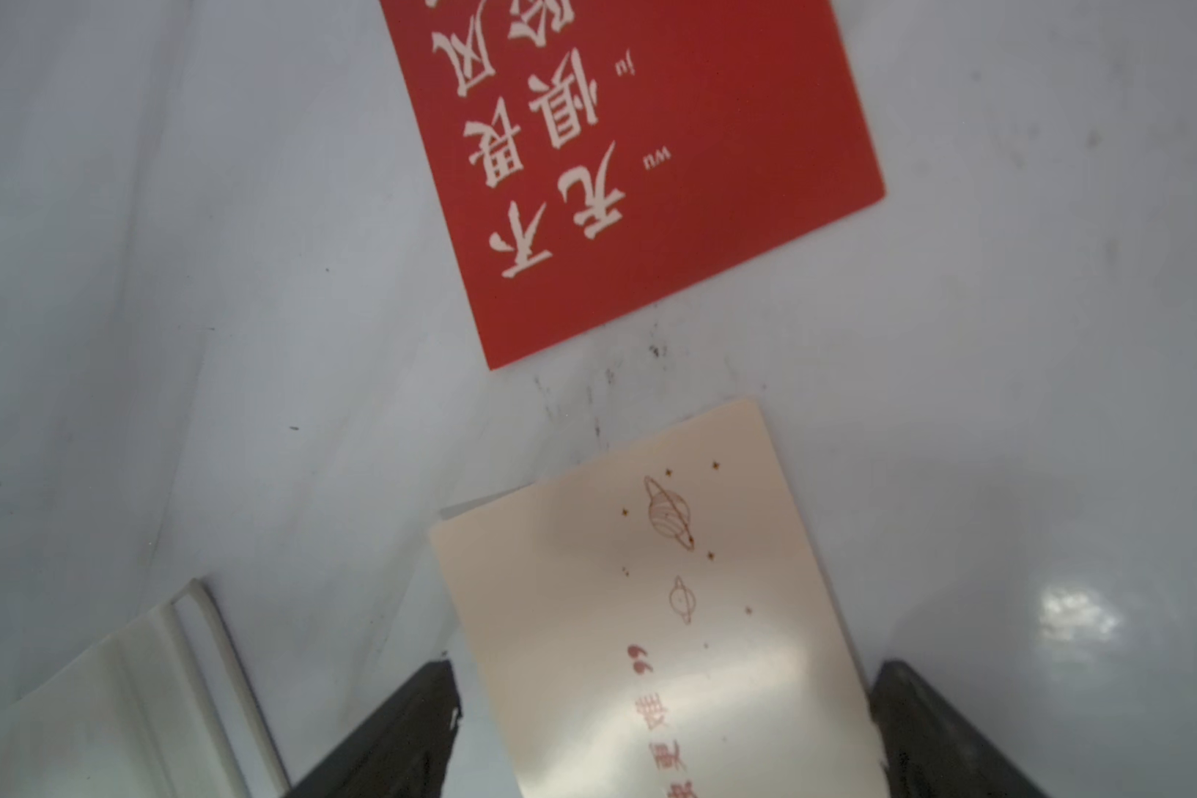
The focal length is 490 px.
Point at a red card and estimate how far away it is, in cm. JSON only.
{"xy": [644, 133], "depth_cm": 10.4}
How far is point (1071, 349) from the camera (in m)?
0.08
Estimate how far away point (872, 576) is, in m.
0.10
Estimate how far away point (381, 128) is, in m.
0.13
